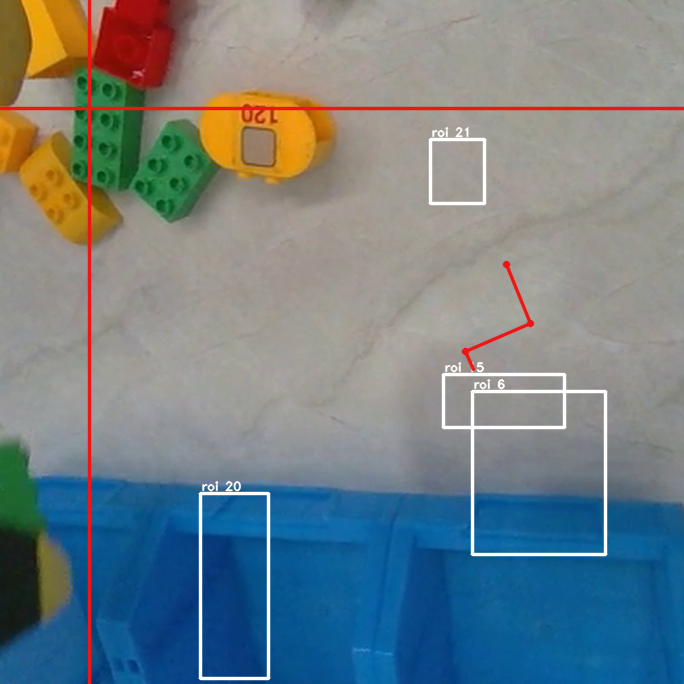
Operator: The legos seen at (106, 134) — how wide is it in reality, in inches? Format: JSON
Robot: {"estimate_in": 1.5}
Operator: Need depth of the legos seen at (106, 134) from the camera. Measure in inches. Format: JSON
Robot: {"estimate_in": 15.0}
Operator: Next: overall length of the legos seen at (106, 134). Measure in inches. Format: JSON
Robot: {"estimate_in": 2.4}
